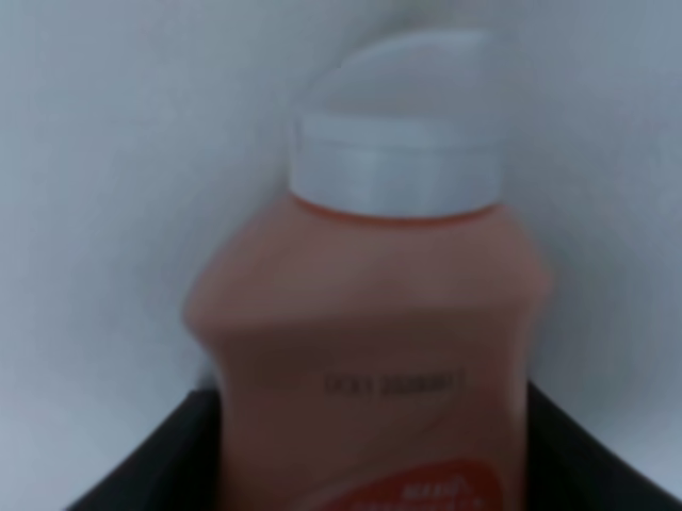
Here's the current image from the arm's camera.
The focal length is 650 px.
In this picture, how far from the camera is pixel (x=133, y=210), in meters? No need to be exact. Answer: Somewhere near 0.12 meters.
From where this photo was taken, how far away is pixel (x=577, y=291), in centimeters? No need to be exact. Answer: Roughly 12 centimeters from the viewpoint.
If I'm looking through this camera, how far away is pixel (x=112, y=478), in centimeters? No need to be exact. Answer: About 9 centimeters.
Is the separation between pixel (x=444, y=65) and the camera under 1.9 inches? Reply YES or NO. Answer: NO
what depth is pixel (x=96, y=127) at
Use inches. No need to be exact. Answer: I'd estimate 4 inches.
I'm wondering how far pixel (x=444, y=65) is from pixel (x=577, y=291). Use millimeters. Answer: About 48 millimeters apart.
